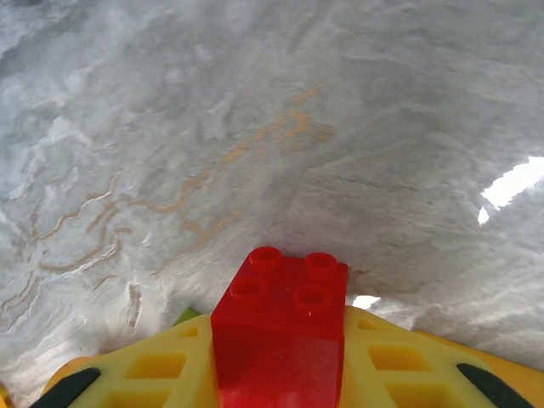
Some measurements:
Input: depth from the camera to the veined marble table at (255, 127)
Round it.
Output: 9 centimeters
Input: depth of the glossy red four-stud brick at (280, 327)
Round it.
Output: 7 centimeters
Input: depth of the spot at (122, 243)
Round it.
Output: 13 centimeters
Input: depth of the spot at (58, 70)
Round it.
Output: 11 centimeters
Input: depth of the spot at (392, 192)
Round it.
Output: 9 centimeters
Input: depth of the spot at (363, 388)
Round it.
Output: 6 centimeters
